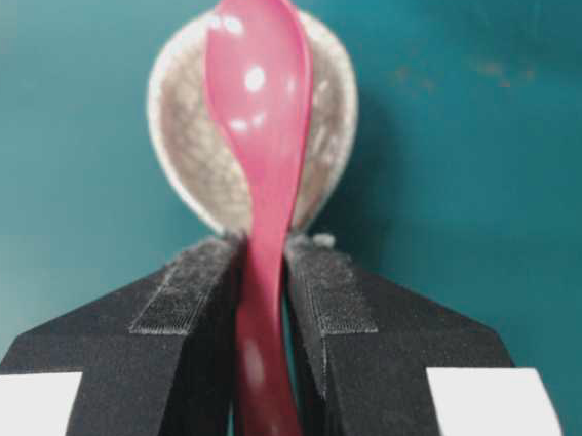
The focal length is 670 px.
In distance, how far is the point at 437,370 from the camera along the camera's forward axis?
8.2 centimetres

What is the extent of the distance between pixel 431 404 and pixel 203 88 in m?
0.153

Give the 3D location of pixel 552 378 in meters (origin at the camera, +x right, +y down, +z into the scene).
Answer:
(0.069, 0.042, 0.177)

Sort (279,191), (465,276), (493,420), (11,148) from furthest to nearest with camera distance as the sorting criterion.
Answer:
(11,148) → (465,276) → (279,191) → (493,420)

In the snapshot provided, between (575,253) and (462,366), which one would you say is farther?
(575,253)

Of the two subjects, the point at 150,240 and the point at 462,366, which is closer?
the point at 462,366

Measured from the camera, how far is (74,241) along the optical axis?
205 millimetres

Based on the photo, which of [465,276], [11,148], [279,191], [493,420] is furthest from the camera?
[11,148]

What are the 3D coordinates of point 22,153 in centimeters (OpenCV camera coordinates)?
(-9.1, -2.2, 22.4)

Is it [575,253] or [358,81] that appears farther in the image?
[358,81]

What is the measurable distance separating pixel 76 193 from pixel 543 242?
0.146 m

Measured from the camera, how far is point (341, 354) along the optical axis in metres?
0.085

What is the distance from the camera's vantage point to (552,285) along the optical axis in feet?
0.629

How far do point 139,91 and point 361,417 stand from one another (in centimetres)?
18.6

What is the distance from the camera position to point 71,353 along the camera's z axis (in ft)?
0.276

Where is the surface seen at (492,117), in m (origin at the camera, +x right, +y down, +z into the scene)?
(0.067, -0.034, 0.225)

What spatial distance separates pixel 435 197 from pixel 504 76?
5.8 cm

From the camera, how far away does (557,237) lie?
0.200m

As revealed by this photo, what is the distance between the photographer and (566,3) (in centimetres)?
25.2

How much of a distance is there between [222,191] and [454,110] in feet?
0.289

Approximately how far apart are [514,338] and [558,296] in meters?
0.019

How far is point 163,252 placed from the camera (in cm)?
20.2

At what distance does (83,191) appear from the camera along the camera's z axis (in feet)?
0.705
